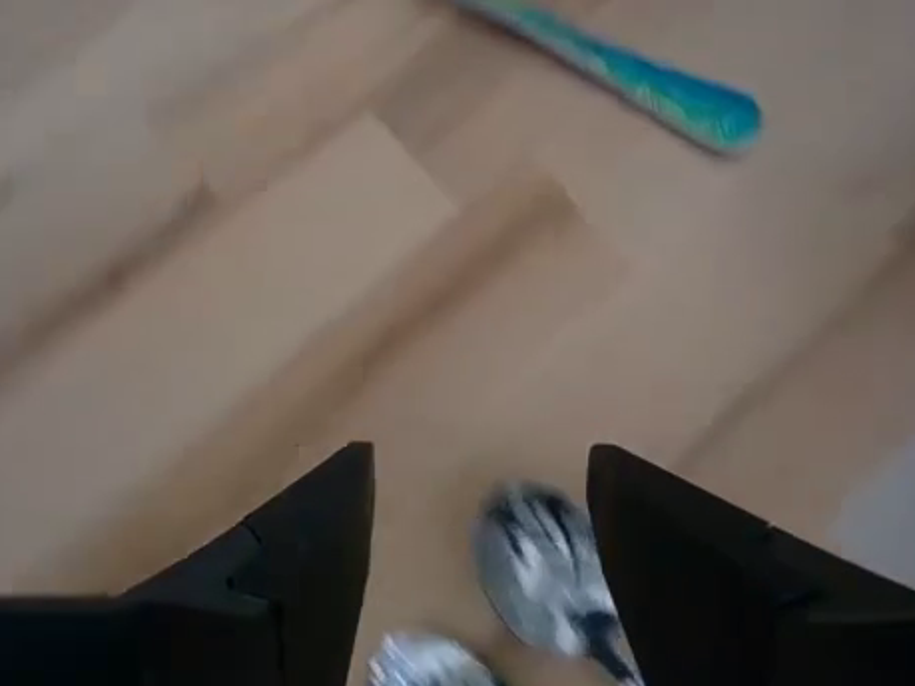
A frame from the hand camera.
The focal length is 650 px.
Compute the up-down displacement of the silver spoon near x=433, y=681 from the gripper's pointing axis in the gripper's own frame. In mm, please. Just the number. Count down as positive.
82

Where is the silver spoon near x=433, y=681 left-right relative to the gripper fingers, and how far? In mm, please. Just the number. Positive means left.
9

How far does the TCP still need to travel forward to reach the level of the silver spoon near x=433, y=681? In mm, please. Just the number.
35

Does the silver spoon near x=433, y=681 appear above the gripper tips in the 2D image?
no

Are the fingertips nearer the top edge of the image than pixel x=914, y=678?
yes

